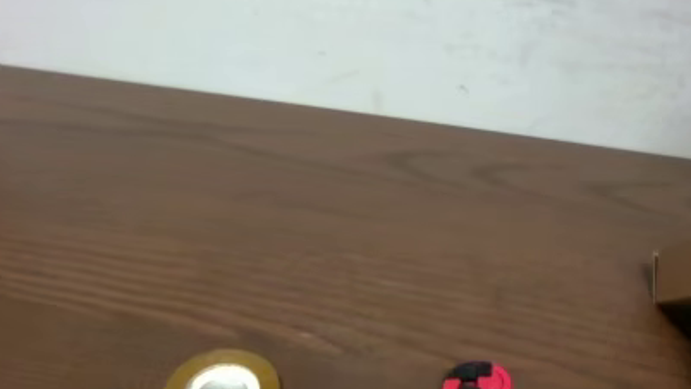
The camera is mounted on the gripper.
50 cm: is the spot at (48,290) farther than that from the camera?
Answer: No.
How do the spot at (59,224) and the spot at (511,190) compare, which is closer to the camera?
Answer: The spot at (59,224), by the look of it.
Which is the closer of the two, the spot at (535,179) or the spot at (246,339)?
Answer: The spot at (246,339), I think.
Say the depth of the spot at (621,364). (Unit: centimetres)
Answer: Its depth is about 32 cm.
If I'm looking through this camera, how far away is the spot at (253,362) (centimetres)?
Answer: 29 cm, roughly.
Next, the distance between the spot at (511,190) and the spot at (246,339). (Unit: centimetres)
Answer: Straight line: 28 cm.
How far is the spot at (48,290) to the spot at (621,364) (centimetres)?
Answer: They're about 36 cm apart.
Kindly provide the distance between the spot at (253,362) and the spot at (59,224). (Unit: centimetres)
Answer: I get 22 cm.
